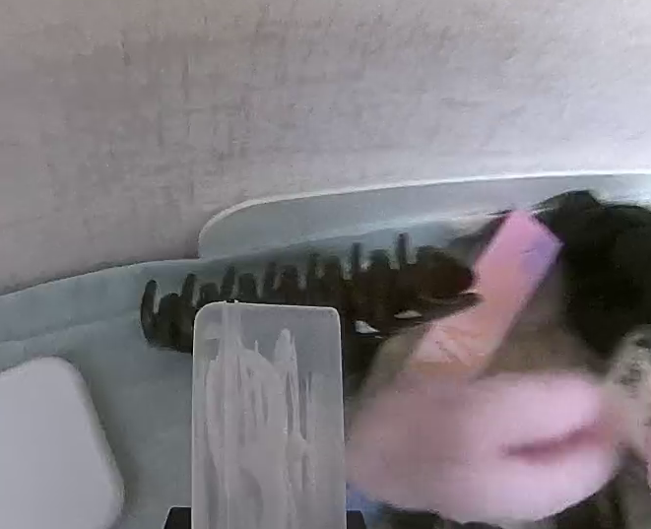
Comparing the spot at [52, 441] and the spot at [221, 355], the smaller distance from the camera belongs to the spot at [221, 355].
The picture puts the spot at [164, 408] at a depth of 19.5 centimetres.
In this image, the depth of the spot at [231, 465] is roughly 10.1 centimetres.
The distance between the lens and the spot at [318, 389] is 10.9 centimetres.
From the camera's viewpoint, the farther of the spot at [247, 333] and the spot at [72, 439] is the spot at [72, 439].
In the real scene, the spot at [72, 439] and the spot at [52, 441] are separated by 0.7 centimetres, point to point.
